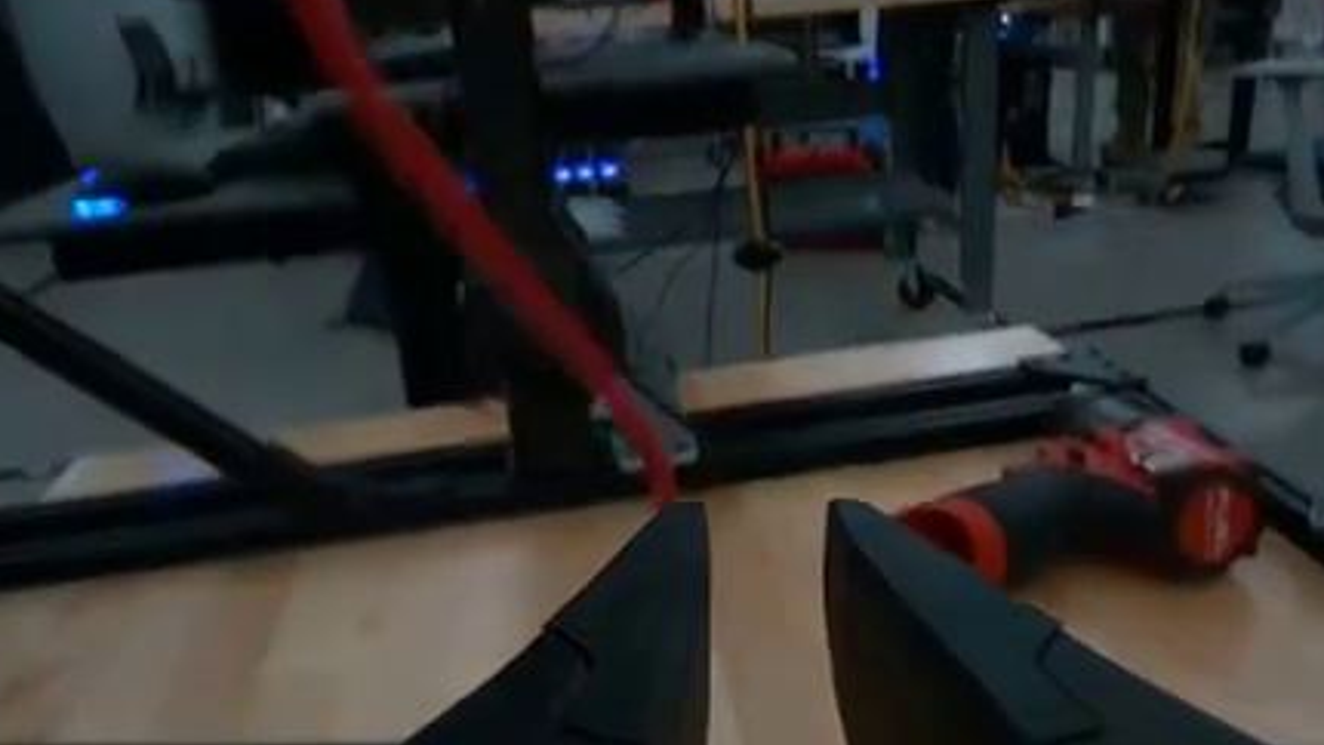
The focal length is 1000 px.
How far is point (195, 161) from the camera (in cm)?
98.1
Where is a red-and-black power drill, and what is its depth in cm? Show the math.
Location: (1131, 491)
Edges: (933, 500), (1256, 479)
Size in the image = sqrt((1256 - 933)^2 + (500 - 479)^2) = 324 px
Actual size ≈ 14.8 cm
Depth = focal length * actual size / size in the image = 1000 * 14.8 / 324 = 45.7 cm
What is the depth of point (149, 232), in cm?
90.1
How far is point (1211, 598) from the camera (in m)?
0.466
